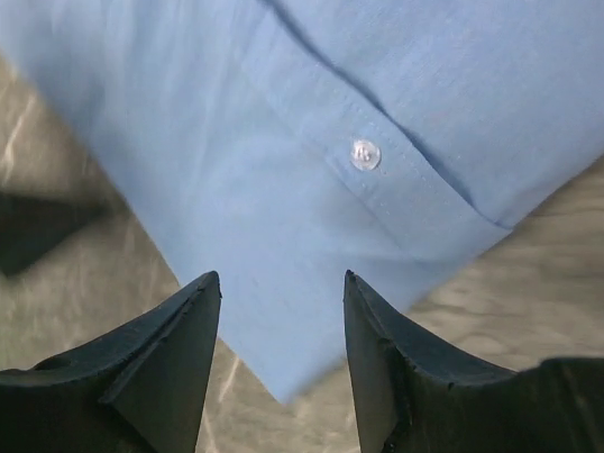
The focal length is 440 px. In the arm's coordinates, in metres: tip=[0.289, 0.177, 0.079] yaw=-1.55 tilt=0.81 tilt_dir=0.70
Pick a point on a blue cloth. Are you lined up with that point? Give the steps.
Blue cloth: pixel (220, 85)
Going straight down, the gripper lands at: (361, 240)
Gap right in the image ≈ -0.077 m
Gap up in the image ≈ 0.069 m
Image right, in the arm's axes = (cos(yaw), sin(yaw)) = (cos(-1.55), sin(-1.55)) = (0.021, -1.000)
Image up, in the arm's axes = (-sin(yaw), cos(yaw)) = (1.000, 0.021)
Move = gap right × image right + gap up × image up = -0.077 × (0.021, -1.000) + 0.069 × (1.000, 0.021) = (0.067, 0.078) m
Target = tip + move = (0.289, 0.177) + (0.067, 0.078) = (0.356, 0.255) m
Length of the move = √(0.067² + 0.078²) = 0.103 m
Lined up (within 0.02 m)? 0.103 ≥ 0.02, so no
